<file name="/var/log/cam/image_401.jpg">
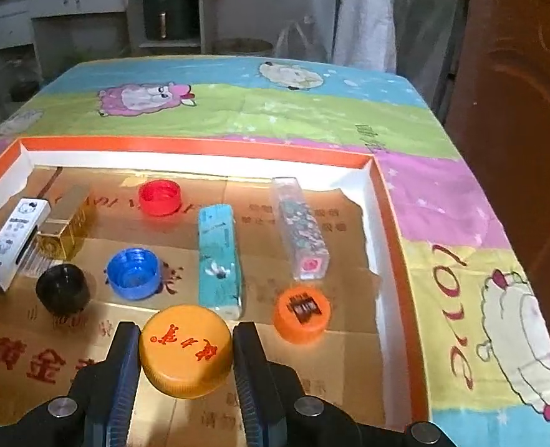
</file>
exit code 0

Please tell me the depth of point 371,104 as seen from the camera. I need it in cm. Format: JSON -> {"estimate_cm": 45.1}
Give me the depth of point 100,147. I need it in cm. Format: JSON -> {"estimate_cm": 28.4}
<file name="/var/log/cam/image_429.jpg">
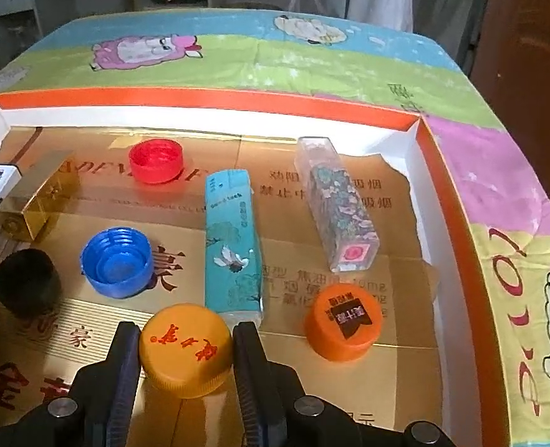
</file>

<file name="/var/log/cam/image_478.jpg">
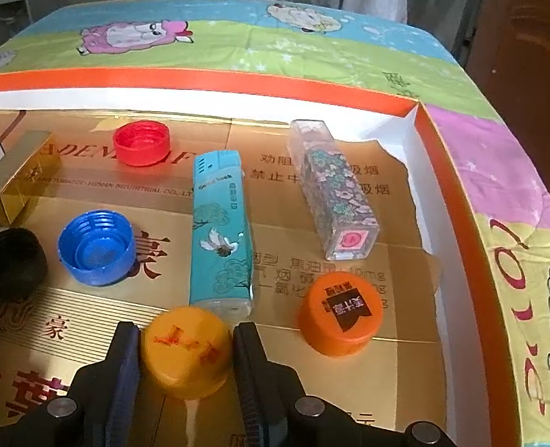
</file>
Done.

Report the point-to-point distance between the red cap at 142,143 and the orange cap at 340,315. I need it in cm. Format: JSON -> {"estimate_cm": 13.4}
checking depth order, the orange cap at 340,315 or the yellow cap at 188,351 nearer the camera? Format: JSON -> {"estimate": "yellow cap"}
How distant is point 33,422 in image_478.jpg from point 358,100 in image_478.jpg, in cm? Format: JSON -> {"estimate_cm": 21.4}
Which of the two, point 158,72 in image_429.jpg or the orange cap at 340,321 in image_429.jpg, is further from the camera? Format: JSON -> {"estimate": "point 158,72 in image_429.jpg"}
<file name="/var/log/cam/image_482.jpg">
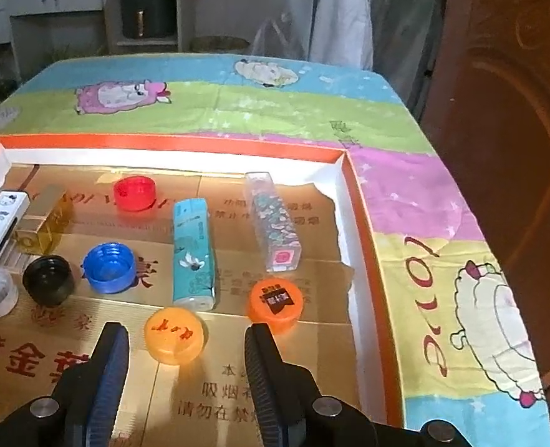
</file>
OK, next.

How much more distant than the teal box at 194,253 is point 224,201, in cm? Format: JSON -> {"estimate_cm": 6.2}
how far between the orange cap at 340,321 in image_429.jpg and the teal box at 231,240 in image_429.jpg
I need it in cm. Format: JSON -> {"estimate_cm": 5.6}
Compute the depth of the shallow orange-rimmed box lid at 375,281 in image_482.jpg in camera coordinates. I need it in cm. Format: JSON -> {"estimate_cm": 20.7}
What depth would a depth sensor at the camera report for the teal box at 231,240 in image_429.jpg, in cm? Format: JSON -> {"estimate_cm": 15.9}
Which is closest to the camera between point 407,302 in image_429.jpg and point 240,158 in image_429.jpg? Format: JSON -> {"estimate": "point 407,302 in image_429.jpg"}
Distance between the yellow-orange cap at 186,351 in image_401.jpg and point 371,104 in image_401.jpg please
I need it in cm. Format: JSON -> {"estimate_cm": 41.6}
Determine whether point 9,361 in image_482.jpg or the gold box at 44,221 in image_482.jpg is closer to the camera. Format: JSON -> {"estimate": "point 9,361 in image_482.jpg"}
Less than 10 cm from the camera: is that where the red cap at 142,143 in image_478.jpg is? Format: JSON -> {"estimate": false}
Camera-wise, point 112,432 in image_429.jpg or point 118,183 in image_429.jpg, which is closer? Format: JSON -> {"estimate": "point 112,432 in image_429.jpg"}
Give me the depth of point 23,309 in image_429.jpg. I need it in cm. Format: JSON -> {"estimate_cm": 13.2}
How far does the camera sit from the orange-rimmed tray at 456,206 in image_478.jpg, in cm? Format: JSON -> {"estimate_cm": 16.2}
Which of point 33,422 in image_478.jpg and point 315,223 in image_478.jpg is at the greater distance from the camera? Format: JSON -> {"estimate": "point 315,223 in image_478.jpg"}
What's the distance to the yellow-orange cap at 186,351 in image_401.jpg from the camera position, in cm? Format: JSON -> {"estimate_cm": 10.8}
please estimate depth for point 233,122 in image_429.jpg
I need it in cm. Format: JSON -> {"estimate_cm": 23.2}
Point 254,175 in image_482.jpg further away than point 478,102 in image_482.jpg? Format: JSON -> {"estimate": false}
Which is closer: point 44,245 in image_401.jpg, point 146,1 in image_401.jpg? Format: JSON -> {"estimate": "point 44,245 in image_401.jpg"}
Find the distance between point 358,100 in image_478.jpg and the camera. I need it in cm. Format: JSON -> {"estimate_cm": 21.3}
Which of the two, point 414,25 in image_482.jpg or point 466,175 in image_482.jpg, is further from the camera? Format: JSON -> {"estimate": "point 414,25 in image_482.jpg"}
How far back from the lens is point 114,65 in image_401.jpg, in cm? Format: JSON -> {"estimate_cm": 52.2}
